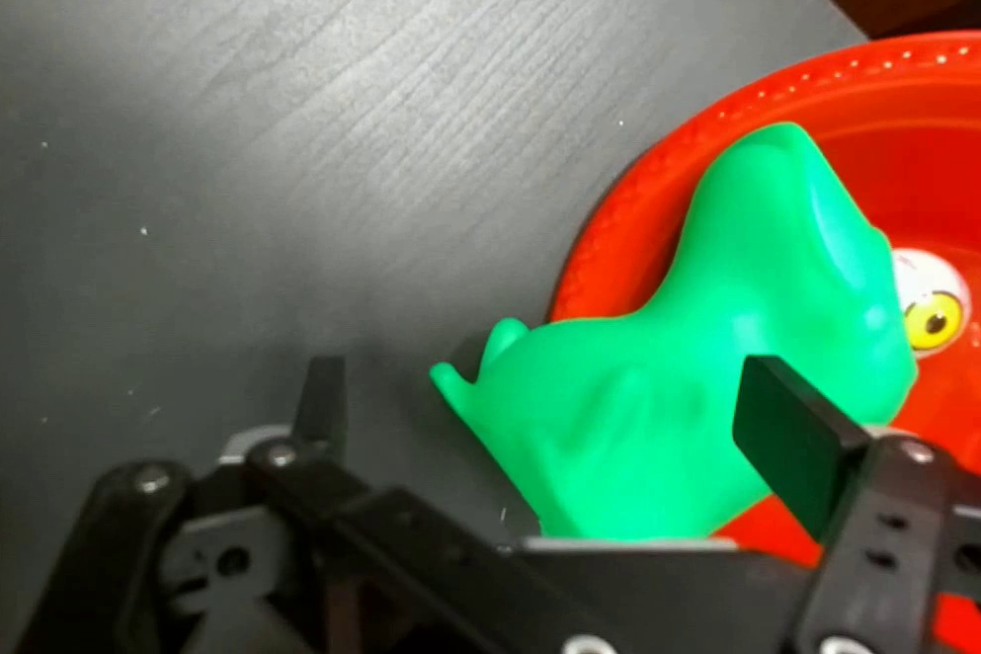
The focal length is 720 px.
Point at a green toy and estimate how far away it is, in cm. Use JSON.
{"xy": [683, 376], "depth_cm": 19.2}
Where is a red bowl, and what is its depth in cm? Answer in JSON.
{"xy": [949, 171], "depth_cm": 20.6}
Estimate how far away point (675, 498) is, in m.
0.191
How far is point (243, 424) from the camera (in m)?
0.229
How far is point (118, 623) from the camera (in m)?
0.081
